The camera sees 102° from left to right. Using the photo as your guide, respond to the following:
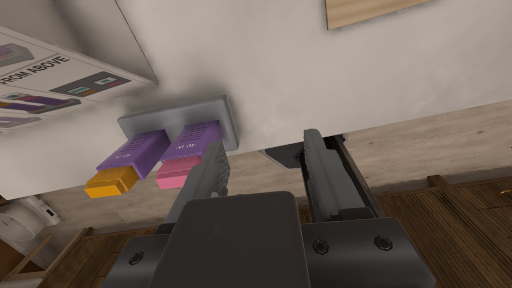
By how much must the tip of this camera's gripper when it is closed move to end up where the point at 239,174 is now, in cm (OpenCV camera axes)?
(-12.7, 21.8, 135.8)

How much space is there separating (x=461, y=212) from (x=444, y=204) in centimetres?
7.9

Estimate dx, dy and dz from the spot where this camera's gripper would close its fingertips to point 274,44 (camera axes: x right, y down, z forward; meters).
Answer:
(0.020, -0.150, 0.143)

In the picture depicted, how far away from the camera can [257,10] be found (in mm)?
281

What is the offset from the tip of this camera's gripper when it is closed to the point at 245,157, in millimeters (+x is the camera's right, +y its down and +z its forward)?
(-79, 88, 1276)

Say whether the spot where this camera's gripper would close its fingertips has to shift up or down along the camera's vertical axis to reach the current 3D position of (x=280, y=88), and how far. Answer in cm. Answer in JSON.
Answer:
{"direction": "up", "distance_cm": 9.5}

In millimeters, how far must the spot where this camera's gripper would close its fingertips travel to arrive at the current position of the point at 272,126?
216

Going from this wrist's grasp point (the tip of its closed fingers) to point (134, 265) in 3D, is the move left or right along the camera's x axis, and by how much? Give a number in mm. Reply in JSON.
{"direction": "left", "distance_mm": 46}

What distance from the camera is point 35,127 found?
1.313 ft

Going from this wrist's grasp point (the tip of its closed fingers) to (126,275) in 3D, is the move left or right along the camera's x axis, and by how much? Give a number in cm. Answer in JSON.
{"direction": "left", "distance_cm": 4.8}

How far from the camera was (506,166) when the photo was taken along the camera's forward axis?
1350 millimetres

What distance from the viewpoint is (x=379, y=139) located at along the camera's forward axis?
1.30m

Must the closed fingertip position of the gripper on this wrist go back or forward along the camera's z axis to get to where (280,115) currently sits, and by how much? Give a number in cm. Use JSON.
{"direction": "forward", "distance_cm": 20.0}

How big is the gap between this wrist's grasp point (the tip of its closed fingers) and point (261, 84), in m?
0.20

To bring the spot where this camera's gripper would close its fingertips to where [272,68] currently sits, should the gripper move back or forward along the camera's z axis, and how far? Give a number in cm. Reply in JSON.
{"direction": "forward", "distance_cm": 16.0}

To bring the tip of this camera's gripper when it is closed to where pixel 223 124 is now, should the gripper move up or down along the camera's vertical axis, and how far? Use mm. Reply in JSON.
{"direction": "up", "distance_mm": 37}

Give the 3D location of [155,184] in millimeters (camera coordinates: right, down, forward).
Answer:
(-785, 316, 1618)

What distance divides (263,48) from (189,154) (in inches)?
7.33

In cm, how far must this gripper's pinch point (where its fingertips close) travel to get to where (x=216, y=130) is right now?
17.2

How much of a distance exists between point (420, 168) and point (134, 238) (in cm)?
175.9
